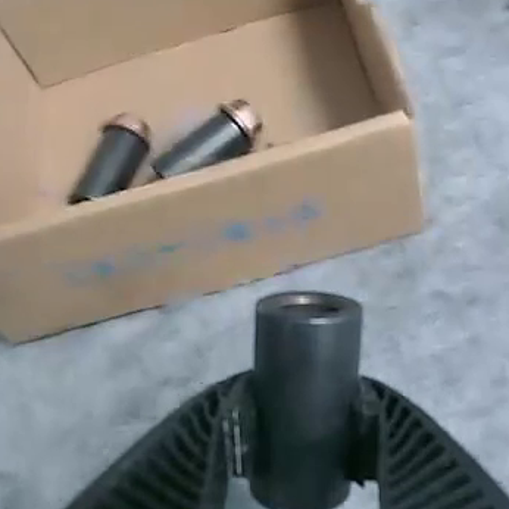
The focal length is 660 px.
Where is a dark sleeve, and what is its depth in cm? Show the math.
Location: (302, 392)
Edges: (253, 399), (361, 407)
Size in the image = √((361 − 253)² + (407 − 399)²) = 108 px
True size ≈ 1.9 cm
Depth = focal length × true size ÷ size in the image = 660 × 1.9 ÷ 108 = 11.6 cm
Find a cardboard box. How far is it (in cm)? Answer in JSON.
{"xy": [189, 246], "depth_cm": 20.8}
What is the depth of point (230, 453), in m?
0.105
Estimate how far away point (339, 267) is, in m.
0.222
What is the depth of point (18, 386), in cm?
22.1
